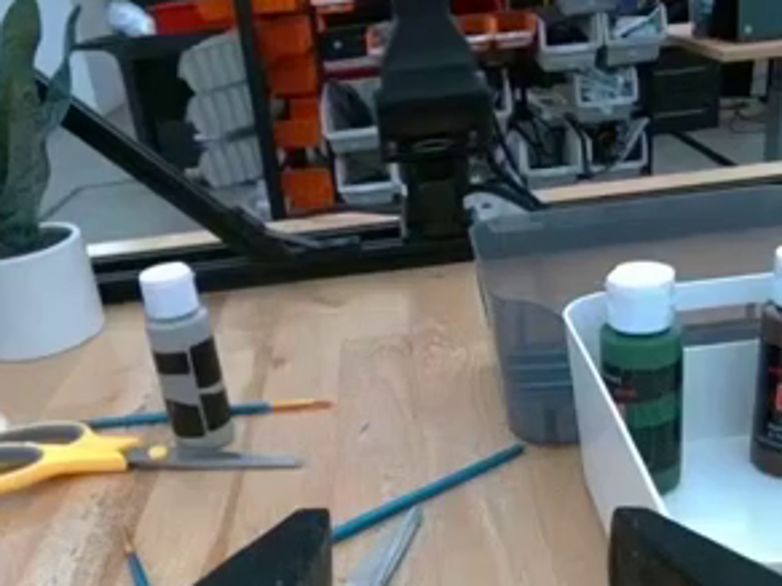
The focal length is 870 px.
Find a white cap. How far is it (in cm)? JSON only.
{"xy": [638, 282], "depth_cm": 34.8}
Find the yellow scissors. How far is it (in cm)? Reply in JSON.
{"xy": [49, 450], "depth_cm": 46.5}
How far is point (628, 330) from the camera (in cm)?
35.2
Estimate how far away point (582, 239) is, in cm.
51.2
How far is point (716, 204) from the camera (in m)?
0.508
